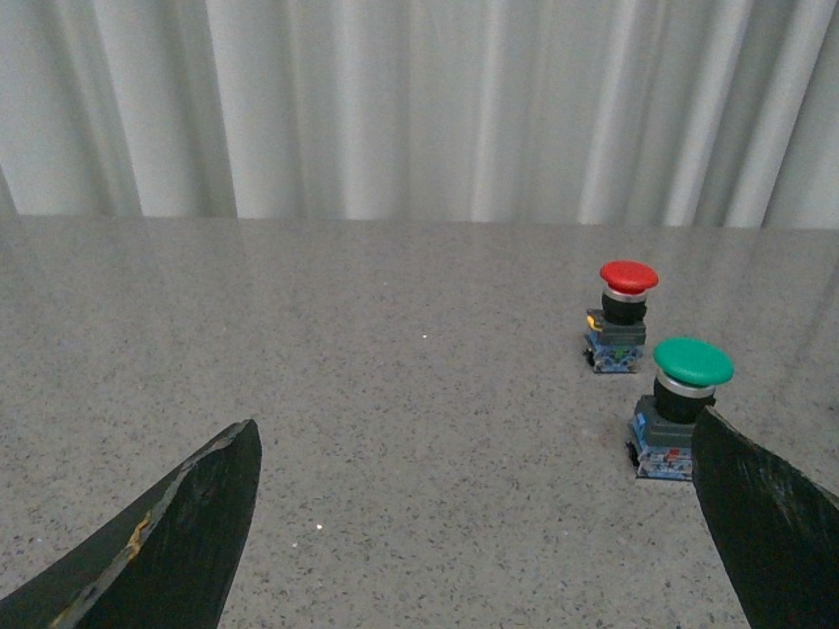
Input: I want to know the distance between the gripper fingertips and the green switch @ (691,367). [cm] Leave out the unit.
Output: 20.3
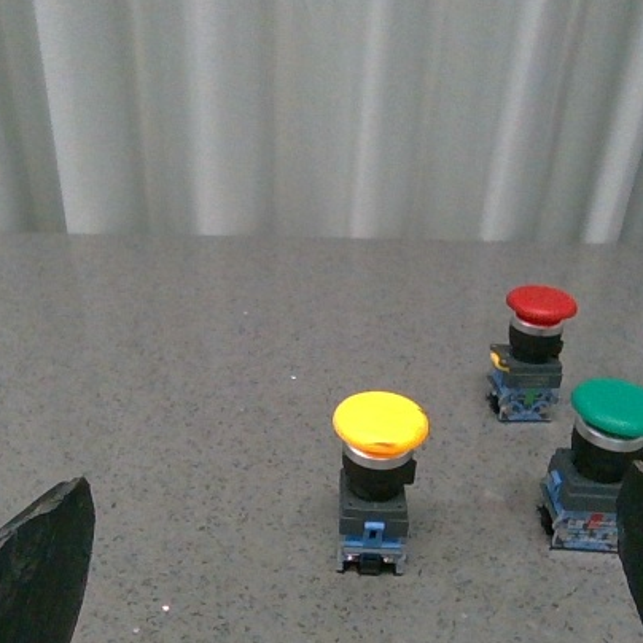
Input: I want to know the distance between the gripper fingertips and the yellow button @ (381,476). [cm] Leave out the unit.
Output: 16.2
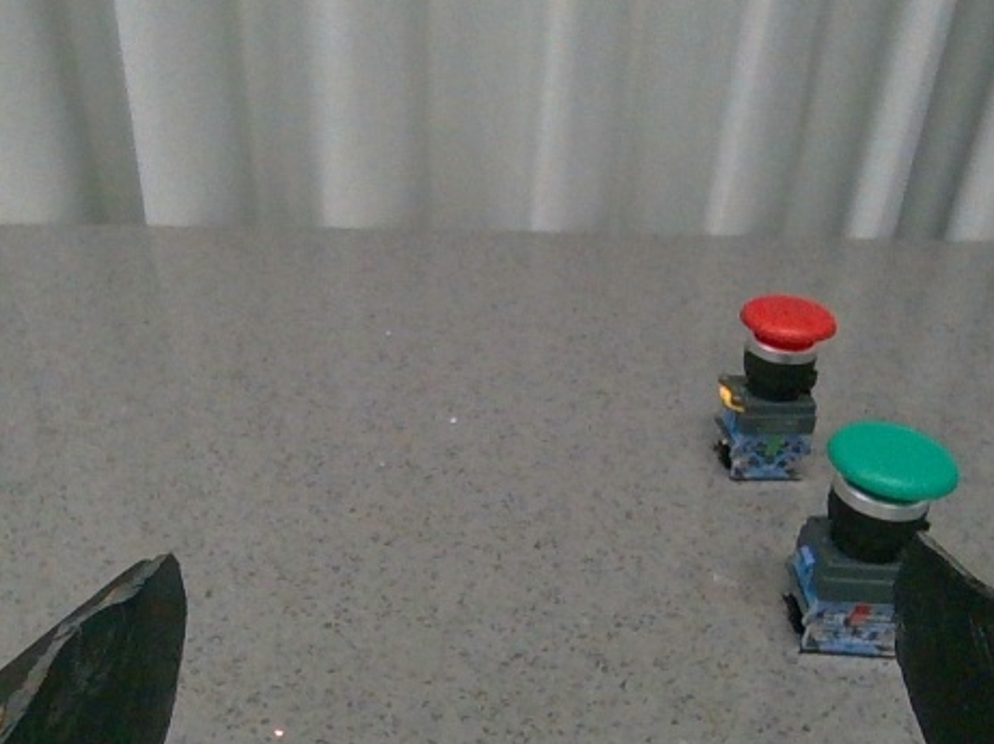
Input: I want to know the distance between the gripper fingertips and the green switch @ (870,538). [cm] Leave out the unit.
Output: 21.3
